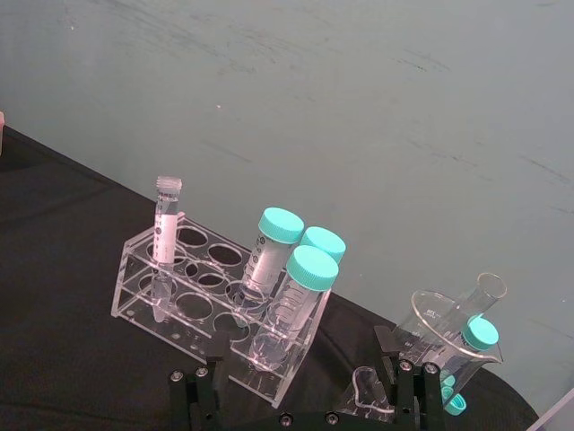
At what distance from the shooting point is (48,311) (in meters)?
0.294

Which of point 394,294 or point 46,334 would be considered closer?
point 46,334

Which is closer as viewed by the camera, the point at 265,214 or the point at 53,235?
the point at 265,214

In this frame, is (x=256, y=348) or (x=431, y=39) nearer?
(x=256, y=348)

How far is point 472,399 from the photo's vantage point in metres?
0.370

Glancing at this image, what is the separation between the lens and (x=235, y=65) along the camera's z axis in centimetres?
72.7

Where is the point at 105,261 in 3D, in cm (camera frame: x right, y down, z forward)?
(-18.6, 4.7, 36.1)

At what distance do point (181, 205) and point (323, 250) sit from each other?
69.1 cm

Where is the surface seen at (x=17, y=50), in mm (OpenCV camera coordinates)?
(-658, -406, 860)

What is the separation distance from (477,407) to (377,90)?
525 mm

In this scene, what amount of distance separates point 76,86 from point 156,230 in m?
0.779

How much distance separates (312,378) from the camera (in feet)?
1.059

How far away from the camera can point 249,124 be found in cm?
76.1

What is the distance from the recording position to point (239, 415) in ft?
0.908

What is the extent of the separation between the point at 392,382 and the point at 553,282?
2.346ft

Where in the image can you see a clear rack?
(131, 285)

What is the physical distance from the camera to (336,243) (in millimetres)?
273

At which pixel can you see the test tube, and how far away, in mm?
(164,241), 275 mm

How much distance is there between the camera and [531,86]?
579 millimetres
